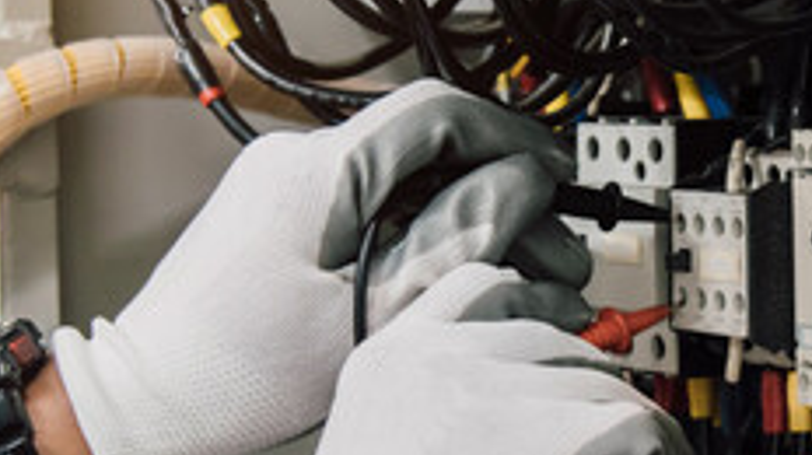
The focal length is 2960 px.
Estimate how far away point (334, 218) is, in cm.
96.0
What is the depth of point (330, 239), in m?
0.965
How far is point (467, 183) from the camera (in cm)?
94.6
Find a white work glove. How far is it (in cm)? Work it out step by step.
Location: (295, 278)
Edges: (85, 432), (533, 124)
Span in pixels = √((533 - 85)² + (432 - 124)²) = 544 px
Physical span ≈ 17.9 cm
Distance = focal length · physical span / span in pixels = 2960 · 17.9 / 544 = 97.4 cm
